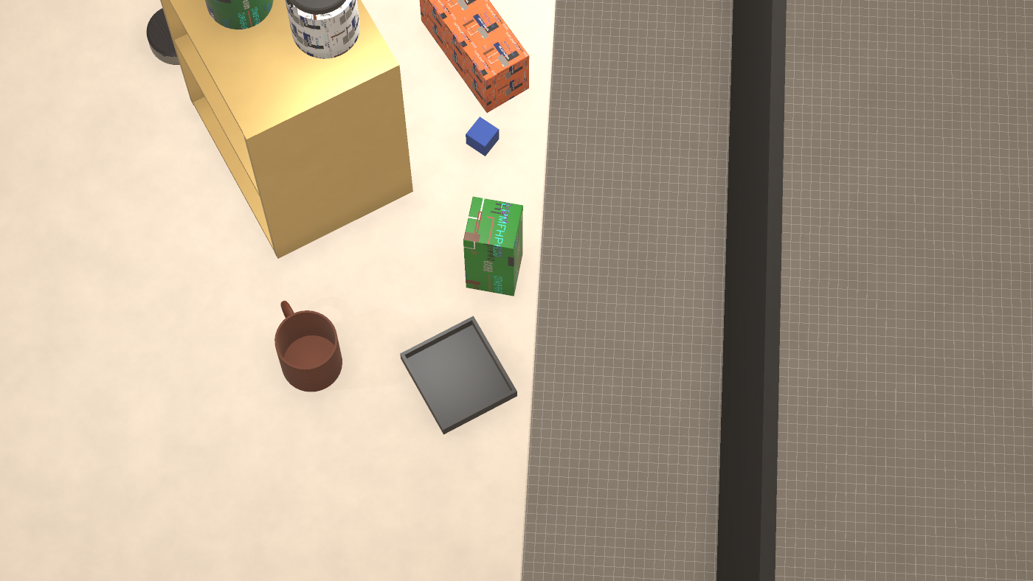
quick check: the surface at column 668, row 482 or the box located at column 493, row 245 closer to cam?

The box located at column 493, row 245.

I'm checking: the surface at column 347, row 152 further than 2 m from the camera? (yes/no)

Yes.

Can you see whether the tray located at column 458, row 374 or the surface at column 557, row 37 is farther from the camera?

The surface at column 557, row 37.

How far from the cube located at column 482, row 136 is the box located at column 493, row 245 (m)? No need to be exact.

Around 0.3 m.

camera to the mug located at column 308, row 349 distance pls
In m, please. No need to be exact.

Around 3.3 m.

